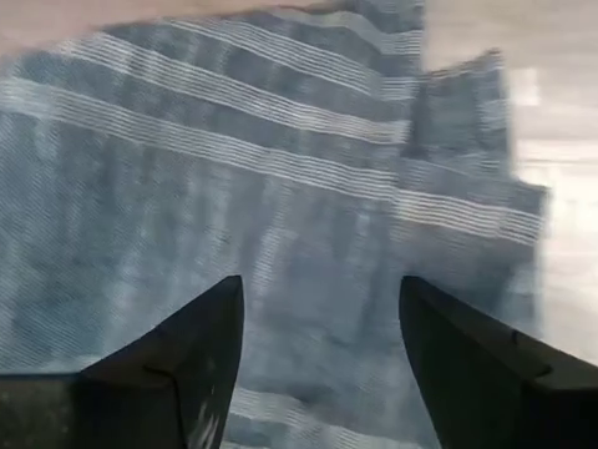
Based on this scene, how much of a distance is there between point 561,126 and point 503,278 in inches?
1.98

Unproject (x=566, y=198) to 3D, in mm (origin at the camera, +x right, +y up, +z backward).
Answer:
(82, 8, -126)

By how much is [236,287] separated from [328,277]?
5.1cm

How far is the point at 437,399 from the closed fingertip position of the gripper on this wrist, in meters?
0.038

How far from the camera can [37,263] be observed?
15.3cm

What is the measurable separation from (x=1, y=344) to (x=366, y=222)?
149 mm

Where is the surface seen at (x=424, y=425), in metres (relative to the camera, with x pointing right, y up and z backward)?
(0.038, -0.062, -0.124)

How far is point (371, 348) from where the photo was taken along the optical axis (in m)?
0.135

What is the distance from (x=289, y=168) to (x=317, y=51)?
4.1cm

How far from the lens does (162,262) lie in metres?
0.146

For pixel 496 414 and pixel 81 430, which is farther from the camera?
pixel 496 414

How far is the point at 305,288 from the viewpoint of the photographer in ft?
0.464

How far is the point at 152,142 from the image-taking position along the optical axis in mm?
153

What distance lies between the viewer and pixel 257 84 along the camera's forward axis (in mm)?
145

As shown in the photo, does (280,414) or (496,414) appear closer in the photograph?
(496,414)

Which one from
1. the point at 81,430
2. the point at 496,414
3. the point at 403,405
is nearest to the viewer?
the point at 81,430

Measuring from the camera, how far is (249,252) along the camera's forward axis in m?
0.143

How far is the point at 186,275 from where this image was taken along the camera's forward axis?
14.4 centimetres

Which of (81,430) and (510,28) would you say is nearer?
(81,430)

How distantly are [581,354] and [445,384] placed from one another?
0.067 metres

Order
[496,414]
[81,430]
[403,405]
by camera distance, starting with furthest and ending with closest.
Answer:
[403,405], [496,414], [81,430]

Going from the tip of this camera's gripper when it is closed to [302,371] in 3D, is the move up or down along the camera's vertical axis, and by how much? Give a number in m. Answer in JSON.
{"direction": "down", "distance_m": 0.031}

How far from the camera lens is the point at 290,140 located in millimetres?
145

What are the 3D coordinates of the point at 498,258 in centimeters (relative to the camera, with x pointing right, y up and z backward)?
(6.2, -1.1, -12.6)

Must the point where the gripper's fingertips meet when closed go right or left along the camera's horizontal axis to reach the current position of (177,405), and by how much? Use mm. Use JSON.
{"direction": "left", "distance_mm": 24}

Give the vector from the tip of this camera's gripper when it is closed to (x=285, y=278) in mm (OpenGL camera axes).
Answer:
(-11, 0, -33)

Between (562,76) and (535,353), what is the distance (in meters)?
0.099
